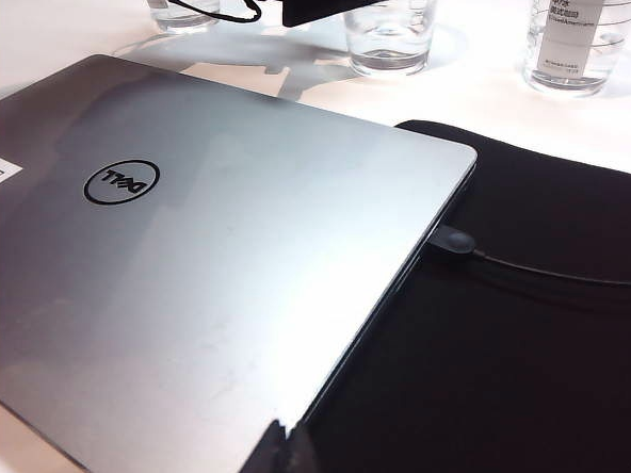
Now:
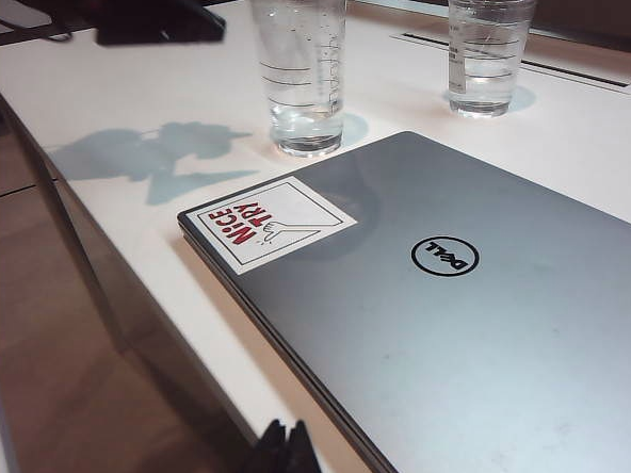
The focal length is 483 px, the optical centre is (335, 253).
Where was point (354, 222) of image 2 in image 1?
[18, 169]
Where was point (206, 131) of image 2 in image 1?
out of view
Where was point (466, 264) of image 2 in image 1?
[145, 185]
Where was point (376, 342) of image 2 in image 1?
[30, 297]
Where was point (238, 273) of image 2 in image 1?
out of view
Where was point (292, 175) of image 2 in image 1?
out of view
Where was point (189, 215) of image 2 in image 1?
out of view
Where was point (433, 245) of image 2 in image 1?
[110, 173]
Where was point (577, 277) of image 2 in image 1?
[257, 170]
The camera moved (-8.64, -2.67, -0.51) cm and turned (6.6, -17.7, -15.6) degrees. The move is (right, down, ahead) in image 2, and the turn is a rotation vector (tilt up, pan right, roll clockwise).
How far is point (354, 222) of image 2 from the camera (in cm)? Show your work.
Match in image 1: (18, 169)
Lens distortion: small
With the camera's turn undone = (18, 169) rotated by (-6.6, 17.7, 15.6) degrees = (224, 180)
Shift in x = 224 - 354 = -130 px
Pixels from centre = 224 - 335 = -111 px
Depth = (focal length · move right - pixels from centre · move ahead) / shift = (483 · (-8.64) - (-111) · (-0.51)) / (-130) = (-4173.12 - 56.61) / (-130) = -4229.73 / (-130) = 32.5 cm
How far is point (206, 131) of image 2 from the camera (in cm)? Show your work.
Match in image 1: out of view, so can't triangulate
Depth ≈ 51.9 cm
